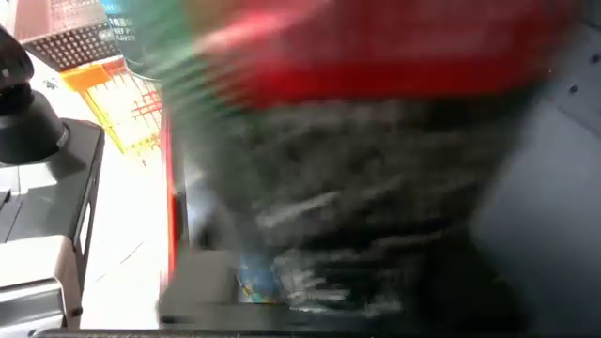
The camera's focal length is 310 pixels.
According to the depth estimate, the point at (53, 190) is 0.370 meters from the camera.
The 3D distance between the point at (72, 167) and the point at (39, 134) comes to 0.052 meters.
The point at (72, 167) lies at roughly 0.397 meters from the camera.
